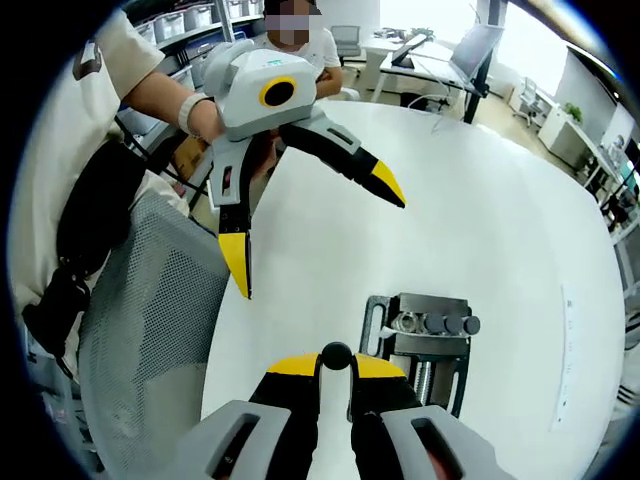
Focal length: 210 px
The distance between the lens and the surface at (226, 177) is 145 millimetres.
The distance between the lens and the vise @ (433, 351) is 170 millimetres.
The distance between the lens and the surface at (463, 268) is 242 millimetres.
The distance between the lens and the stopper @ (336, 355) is 110 millimetres.
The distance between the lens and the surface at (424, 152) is 350 millimetres.
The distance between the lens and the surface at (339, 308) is 234 millimetres.
